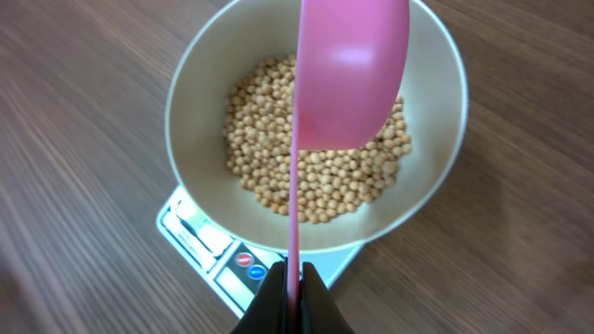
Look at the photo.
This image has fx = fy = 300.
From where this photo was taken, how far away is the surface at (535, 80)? About 237mm.
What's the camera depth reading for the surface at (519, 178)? About 224mm.
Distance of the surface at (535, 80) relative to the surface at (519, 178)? About 82mm.
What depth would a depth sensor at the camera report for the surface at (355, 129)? About 112mm.
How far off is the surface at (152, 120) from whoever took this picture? About 312mm.
